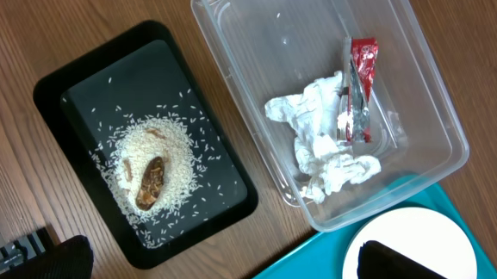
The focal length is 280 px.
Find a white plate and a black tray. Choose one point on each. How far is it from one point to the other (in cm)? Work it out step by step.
White plate: at (413, 230), depth: about 39.3 cm
Black tray: at (138, 60), depth: about 36.8 cm
Gap across the image: about 44.7 cm
Depth gap = 39.3 - 36.8 = 2.5 cm
Total distance = sqrt(gap across the image^2 + depth gap^2) = sqrt(44.7^2 + 2.5^2) = 44.8 cm
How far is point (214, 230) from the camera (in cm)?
38.0
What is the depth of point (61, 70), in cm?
34.0
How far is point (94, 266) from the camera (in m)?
0.389
